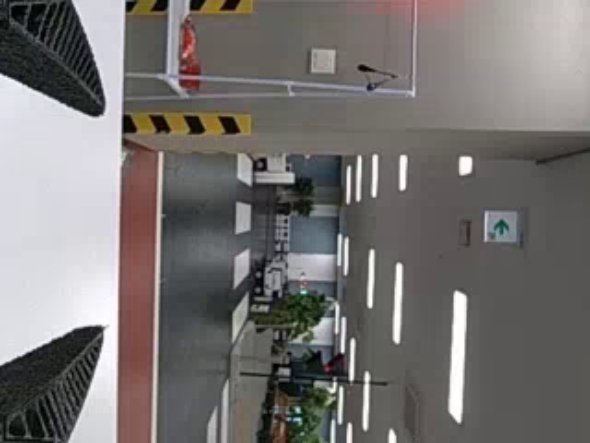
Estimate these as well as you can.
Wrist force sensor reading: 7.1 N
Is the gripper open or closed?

The gripper is open.

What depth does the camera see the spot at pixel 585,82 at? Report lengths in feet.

6.7 feet

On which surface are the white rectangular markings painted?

On the dark grey floor

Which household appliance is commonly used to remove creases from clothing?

An iron

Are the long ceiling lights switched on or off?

Switched on

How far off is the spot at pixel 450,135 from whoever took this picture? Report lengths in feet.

7.1 feet

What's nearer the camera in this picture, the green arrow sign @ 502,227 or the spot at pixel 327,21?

the spot at pixel 327,21

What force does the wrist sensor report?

The wrist sensor reports a force of 7.1 N.

